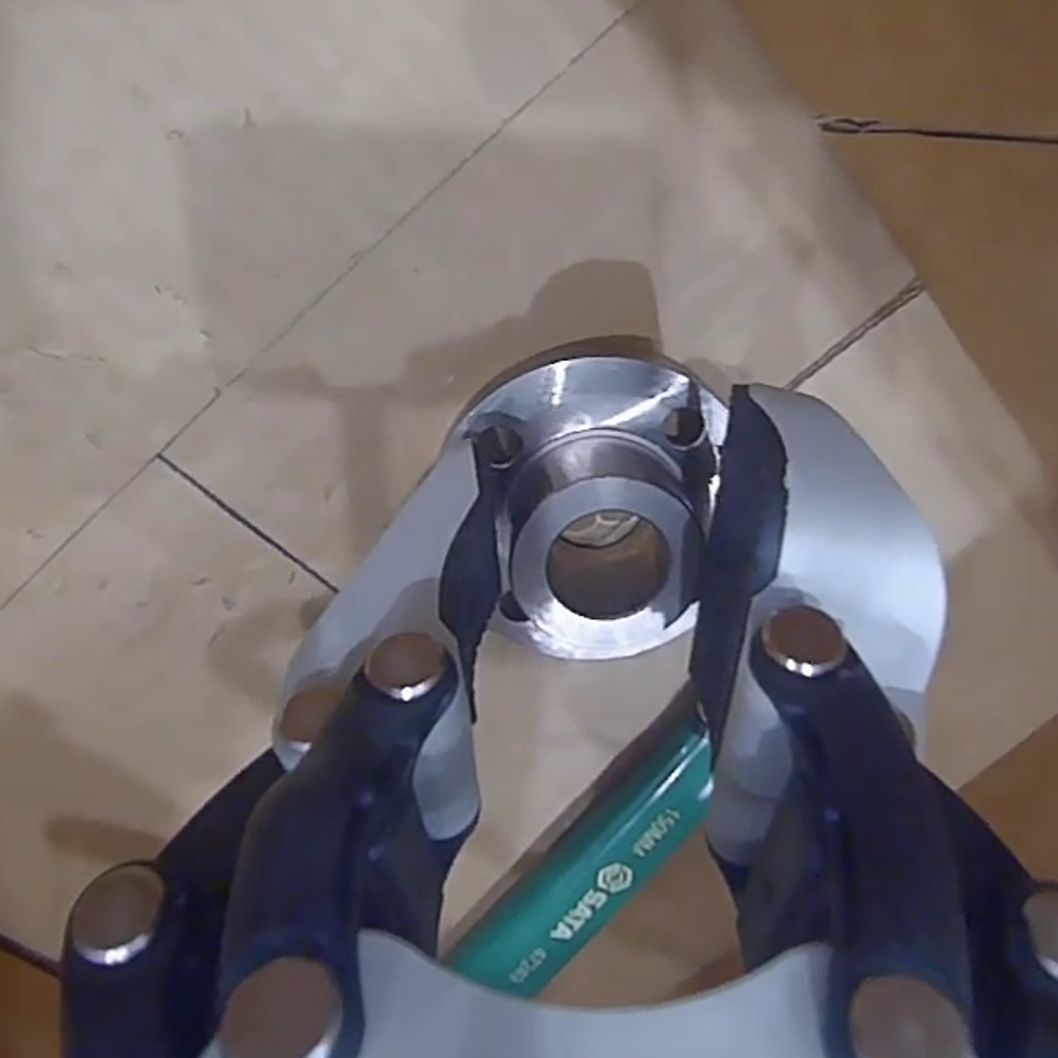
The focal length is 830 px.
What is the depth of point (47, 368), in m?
0.122
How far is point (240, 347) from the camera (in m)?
0.126
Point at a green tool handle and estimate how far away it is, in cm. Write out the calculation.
Location: (641, 818)
Edge pixels: (564, 833), (628, 895)
Apparent size = √((628 - 564)² + (895 - 833)²) = 89 px
Real size ≈ 1.9 cm
Distance = focal length · real size / apparent size = 830 · 1.9 / 89 = 17.7 cm
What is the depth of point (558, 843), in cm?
17.3
